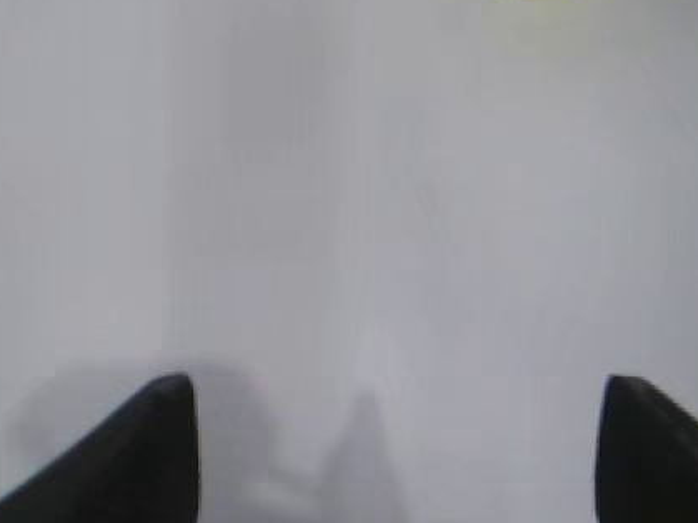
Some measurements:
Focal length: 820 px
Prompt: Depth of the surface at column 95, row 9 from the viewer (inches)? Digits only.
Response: 15.3

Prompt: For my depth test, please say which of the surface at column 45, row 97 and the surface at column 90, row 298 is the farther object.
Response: surface at column 45, row 97

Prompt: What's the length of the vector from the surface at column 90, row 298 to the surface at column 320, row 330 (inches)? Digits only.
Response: 3.5

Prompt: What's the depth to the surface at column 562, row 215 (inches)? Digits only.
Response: 12.5

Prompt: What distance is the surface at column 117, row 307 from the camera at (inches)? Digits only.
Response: 12.2

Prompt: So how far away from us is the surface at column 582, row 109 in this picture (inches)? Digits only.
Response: 13.4

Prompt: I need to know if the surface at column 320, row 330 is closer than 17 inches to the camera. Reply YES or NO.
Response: YES.

